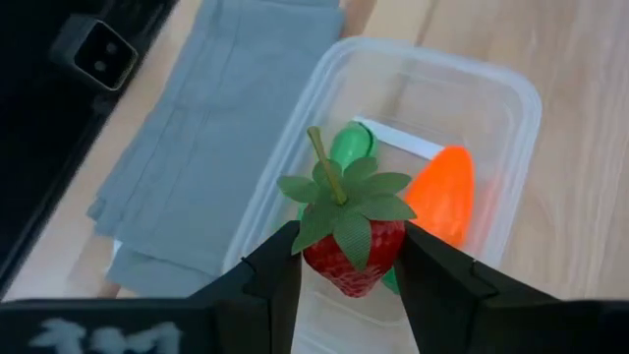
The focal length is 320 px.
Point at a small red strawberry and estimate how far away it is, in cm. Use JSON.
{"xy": [350, 237], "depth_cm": 8.3}
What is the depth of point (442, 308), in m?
0.07
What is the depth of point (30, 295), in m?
0.25
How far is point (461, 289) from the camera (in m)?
0.06
